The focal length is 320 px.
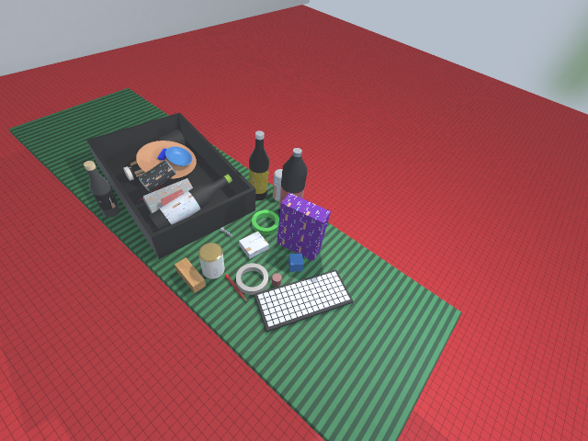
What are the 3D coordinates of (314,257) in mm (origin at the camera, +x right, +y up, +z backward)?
(74, -133, -1156)

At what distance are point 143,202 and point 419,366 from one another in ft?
3.69

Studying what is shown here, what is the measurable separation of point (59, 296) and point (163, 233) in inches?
46.71

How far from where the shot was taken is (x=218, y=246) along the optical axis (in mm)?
1035

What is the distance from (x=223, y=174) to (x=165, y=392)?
1.06m

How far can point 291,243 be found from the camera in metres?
1.16

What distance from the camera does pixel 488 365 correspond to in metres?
1.76

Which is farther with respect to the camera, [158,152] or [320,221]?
[158,152]

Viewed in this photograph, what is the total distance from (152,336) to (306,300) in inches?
41.73

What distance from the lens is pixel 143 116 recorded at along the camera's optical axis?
1.64m

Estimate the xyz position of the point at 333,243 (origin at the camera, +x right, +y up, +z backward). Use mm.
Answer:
(149, -86, -1231)

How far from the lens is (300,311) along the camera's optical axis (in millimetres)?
1019

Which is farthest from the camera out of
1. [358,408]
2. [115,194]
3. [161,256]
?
[115,194]

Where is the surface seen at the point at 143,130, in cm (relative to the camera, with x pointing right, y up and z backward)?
(-65.3, 39.3, -140.8)

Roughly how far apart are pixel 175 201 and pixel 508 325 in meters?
2.00

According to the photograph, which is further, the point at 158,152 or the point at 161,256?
the point at 158,152

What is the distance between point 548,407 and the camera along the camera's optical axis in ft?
5.41

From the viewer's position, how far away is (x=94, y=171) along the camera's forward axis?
106.2cm

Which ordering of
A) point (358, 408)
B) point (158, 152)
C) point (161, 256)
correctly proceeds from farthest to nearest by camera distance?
point (158, 152)
point (161, 256)
point (358, 408)

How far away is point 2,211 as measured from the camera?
2.09m

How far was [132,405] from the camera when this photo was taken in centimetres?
147.4

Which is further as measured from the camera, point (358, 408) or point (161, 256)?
point (161, 256)

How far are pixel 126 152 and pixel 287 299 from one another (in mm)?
979
